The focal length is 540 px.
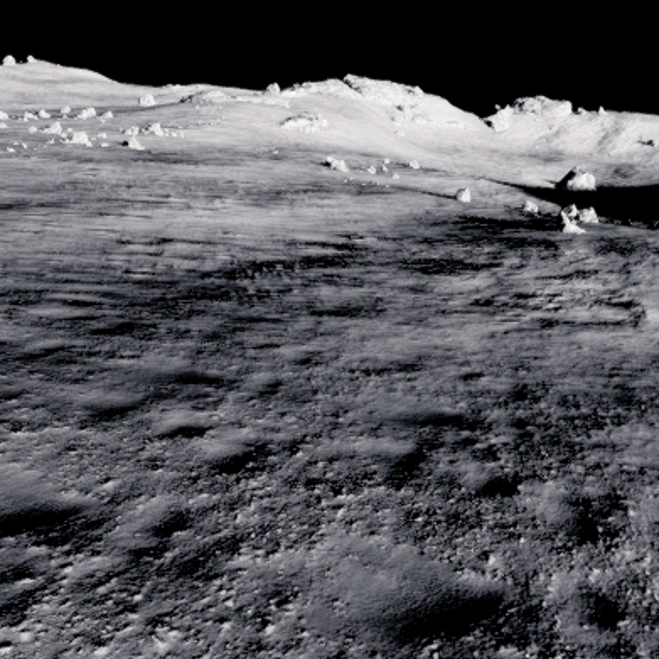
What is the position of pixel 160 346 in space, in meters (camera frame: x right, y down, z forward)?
(-3.30, 0.33, 10.53)

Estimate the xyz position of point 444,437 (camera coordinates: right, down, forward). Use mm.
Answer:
(1700, 1601, 8009)

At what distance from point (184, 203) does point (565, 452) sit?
27.3 meters

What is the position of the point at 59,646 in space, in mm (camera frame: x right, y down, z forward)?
(-1951, 2291, 3894)

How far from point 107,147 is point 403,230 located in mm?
43389

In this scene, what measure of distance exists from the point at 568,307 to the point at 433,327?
6.83m

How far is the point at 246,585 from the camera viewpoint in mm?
4691

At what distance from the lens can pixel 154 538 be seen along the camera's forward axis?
5.14 meters

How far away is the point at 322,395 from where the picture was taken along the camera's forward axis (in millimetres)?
9053

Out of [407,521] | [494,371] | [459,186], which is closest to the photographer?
[407,521]

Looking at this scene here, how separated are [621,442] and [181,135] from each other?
7848cm

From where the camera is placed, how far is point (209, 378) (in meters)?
9.25

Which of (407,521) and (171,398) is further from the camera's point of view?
(171,398)

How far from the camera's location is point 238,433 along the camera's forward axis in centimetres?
738

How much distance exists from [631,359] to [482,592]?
34.3 feet

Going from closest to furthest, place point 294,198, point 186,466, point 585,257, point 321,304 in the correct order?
point 186,466, point 321,304, point 585,257, point 294,198

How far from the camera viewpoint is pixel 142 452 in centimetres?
662

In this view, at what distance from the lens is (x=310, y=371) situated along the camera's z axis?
10.1 metres

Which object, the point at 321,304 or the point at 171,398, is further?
the point at 321,304

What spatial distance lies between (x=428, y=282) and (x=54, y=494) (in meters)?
15.9

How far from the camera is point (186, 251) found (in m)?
19.7

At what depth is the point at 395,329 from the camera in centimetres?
1353

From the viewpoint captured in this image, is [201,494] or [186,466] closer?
[201,494]
